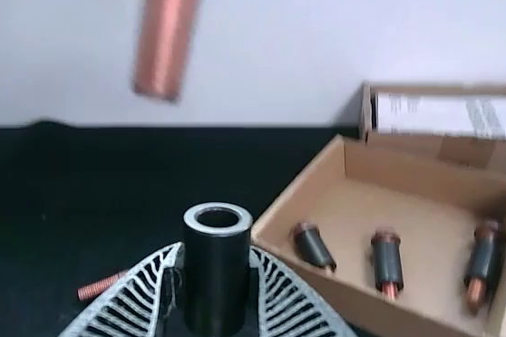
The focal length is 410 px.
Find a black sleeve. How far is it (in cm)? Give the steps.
Location: (218, 276)
Edges: (184, 269), (250, 271)
Size in the image = √((250 - 184)² + (271 - 269)²) = 66 px
Actual size ≈ 2.0 cm
Depth = focal length × actual size / size in the image = 410 × 2.0 / 66 = 12.4 cm
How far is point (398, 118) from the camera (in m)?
0.39
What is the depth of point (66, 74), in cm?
48.4
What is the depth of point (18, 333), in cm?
28.6
